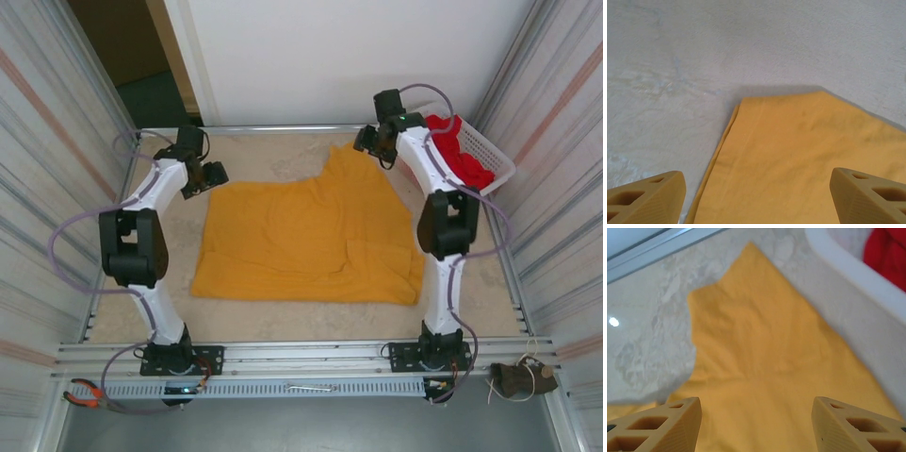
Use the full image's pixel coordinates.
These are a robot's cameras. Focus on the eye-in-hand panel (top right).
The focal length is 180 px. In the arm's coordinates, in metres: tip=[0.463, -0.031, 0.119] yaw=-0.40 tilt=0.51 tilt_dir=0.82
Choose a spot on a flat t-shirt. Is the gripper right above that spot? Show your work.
Flat t-shirt: pixel (793, 154)
Going straight down, the gripper lands at: (738, 145)
Gap right in the image ≈ 0.059 m
Gap up in the image ≈ -0.011 m
Image right, in the arm's axes = (cos(yaw), sin(yaw)) = (cos(-0.40), sin(-0.40)) = (0.921, -0.389)
Image up, in the arm's axes = (-sin(yaw), cos(yaw)) = (0.389, 0.921)
Move = gap right × image right + gap up × image up = 0.059 × (0.921, -0.389) + (-0.011) × (0.389, 0.921) = (0.050, -0.033) m
Goal = tip + move = (0.463, -0.031) + (0.050, -0.033) = (0.513, -0.064) m
Distance to move = √(0.050² + (-0.033)²) = 0.060 m
Lined up (within 0.02 m)? 0.060 ≥ 0.02, so no
